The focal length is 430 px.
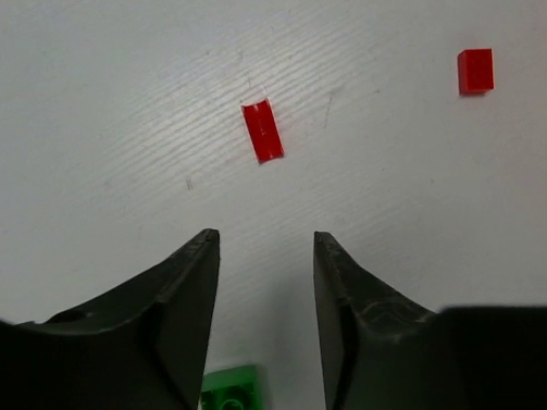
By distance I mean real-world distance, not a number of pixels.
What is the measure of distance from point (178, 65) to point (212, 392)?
18.5 centimetres

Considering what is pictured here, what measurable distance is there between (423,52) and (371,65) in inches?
1.28

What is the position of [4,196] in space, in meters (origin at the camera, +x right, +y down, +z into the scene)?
(-0.157, -0.005, 0.251)

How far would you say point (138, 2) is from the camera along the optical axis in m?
0.246

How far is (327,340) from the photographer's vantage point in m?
0.100

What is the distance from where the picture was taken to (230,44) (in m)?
0.248

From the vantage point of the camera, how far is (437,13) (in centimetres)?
24.8

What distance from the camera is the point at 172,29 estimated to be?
0.811ft

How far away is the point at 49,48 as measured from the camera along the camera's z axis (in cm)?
24.7

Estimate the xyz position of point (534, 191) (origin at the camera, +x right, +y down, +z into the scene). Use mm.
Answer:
(157, -8, 252)

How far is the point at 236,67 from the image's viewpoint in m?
0.248

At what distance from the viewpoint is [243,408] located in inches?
9.29

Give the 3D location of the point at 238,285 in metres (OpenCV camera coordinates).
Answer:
(-0.020, 0.047, 0.254)

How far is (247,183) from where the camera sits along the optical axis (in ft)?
0.824

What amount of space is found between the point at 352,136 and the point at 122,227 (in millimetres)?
146

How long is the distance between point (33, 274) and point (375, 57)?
23.9cm

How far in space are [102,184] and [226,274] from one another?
0.295 feet

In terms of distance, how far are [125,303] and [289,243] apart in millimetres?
174
